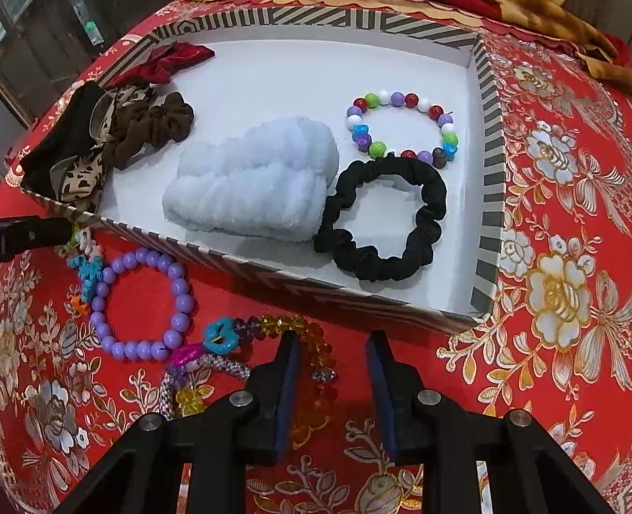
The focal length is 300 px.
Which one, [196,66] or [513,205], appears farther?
[196,66]

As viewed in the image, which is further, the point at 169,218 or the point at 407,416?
the point at 169,218

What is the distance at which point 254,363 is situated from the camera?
12.8cm

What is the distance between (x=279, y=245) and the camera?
0.481ft

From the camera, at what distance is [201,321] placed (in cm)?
13.8

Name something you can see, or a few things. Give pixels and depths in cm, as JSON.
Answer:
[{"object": "red floral cloth", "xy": [570, 283], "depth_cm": 12.4}, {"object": "turquoise charm", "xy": [224, 336], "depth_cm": 12.6}, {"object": "striped-rim tray", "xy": [490, 188], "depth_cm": 12.1}]

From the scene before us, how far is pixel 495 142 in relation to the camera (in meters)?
0.126

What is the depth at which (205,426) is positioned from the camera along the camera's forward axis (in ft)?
0.210

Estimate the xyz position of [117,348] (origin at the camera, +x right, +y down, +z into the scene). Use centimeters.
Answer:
(-10.3, 4.6, 12.8)

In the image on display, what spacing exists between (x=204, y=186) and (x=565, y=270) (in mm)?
193

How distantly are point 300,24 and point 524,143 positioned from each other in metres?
0.210

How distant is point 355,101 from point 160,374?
7.62 inches

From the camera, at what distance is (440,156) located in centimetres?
15.2

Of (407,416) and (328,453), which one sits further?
(328,453)

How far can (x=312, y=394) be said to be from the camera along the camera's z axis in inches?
4.64

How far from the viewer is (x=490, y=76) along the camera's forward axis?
5.70 inches

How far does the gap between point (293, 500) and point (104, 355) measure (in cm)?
12.6

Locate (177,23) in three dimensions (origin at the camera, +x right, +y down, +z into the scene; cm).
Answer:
(-15.1, -24.9, 22.8)
